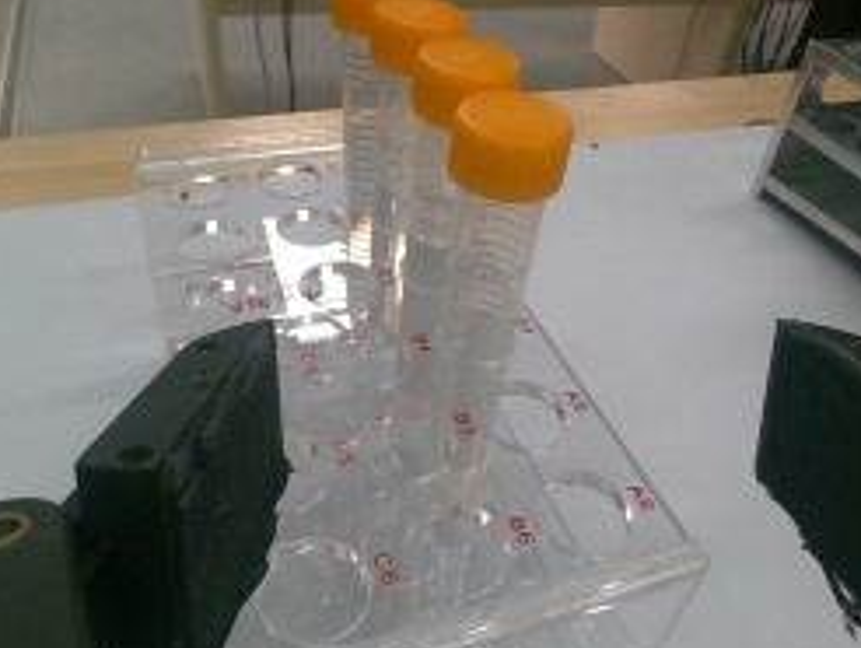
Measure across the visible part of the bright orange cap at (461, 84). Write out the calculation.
Physical size ≈ 2.0 cm
Endpoints: (414, 84), (519, 84)
Size in the image = 519 - 414 = 105 px
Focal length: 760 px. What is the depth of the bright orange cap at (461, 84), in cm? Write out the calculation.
Depth = focal length · physical size / size in the image = 760 · 2.0 / 105 = 14.5 cm
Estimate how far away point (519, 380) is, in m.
0.16
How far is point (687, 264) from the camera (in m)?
0.31
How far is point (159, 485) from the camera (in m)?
0.06
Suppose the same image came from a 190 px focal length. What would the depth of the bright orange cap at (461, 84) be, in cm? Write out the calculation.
Depth = focal length · physical size / size in the image = 190 · 2.0 / 105 = 3.6 cm
